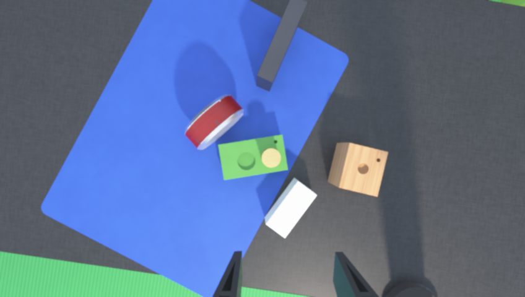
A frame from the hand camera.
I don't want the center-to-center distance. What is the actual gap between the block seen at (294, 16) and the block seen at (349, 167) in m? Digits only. 0.13
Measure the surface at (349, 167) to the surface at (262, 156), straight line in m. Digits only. 0.12
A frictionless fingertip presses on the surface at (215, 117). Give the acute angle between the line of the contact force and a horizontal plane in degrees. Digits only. 81
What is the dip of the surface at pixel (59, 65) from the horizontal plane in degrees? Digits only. 0
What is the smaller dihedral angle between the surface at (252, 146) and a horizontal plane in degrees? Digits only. 0
